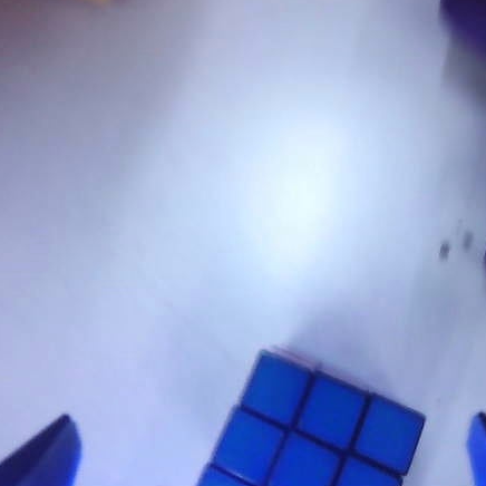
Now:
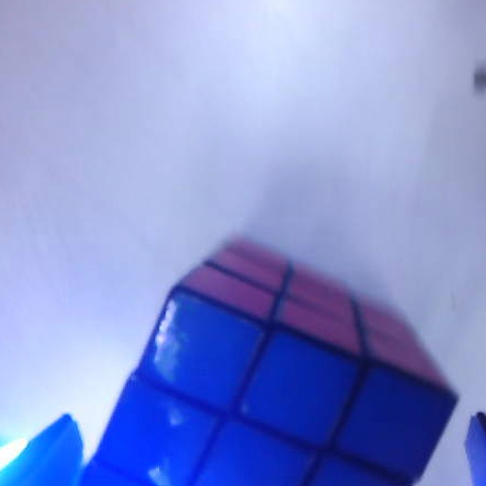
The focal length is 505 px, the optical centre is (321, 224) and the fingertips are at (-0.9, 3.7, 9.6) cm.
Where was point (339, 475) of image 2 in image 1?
[357, 469]
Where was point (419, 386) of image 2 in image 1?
[401, 411]
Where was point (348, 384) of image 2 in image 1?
[358, 409]
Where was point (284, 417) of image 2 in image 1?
[323, 430]
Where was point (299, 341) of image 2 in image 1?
[331, 382]
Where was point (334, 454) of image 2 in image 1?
[354, 455]
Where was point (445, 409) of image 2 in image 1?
[418, 426]
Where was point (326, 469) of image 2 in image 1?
[349, 465]
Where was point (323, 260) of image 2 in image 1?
[345, 362]
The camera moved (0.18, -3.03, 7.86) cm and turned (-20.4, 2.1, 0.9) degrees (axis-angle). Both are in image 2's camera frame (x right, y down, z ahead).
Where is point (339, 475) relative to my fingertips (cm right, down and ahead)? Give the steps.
Match in image 1: (357, 469)
Lens distortion: small
Corrected for the turn = (357, 469) rotated by (20.4, -2.1, -0.9) degrees = (338, 272)
Shift in y = 272 - 475 = -203 px
Pixels from centre = 272 - 224 = 48 px
Depth = (focal length · move down - pixels from centre · move ahead) / shift = (505 · (-3.03) - 48 · 7.86) / (-203) = (-1530.15 - 377.28) / (-203) = -1907.43 / (-203) = 9.4 cm
Right of the camera = (x - centre x) · depth / focal length = (339 - 321) · 9.4 / 505 = 0.3 cm
Down from the camera = (y - centre y) · depth / focal length = (475 - 224) · 9.4 / 505 = 4.7 cm
From the fingertips = (right, down, depth) - fingertips = (0.3, 4.7, 9.4) - (-0.9, 3.7, 9.6) = (1.2, 1.0, -0.2) cm
If I closed now, would that point be between the fingertips? yes
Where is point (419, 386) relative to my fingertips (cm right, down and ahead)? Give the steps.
Match in image 1: (401, 411)
Lens distortion: small
Corrected for the turn = (401, 411) rotated by (20.4, -2.1, -0.9) degrees = (379, 222)
Shift in y = 222 - 386 = -164 px
Pixels from centre = 222 - 224 = -2 px
Depth = (focal length · move down - pixels from centre · move ahead) / shift = (505 · (-3.03) - (-2) · 7.86) / (-164) = (-1530.15 - (-15.72)) / (-164) = -1514.43 / (-164) = 9.2 cm
Right of the camera = (x - centre x) · depth / focal length = (419 - 321) · 9.2 / 505 = 1.8 cm
Down from the camera = (y - centre y) · depth / focal length = (386 - 224) · 9.2 / 505 = 3.0 cm
From the fingertips = (right, down, depth) - fingertips = (1.8, 3.0, 9.2) - (-0.9, 3.7, 9.6) = (2.7, -0.7, -0.4) cm
If I closed now, would that point be between the fingertips? maybe
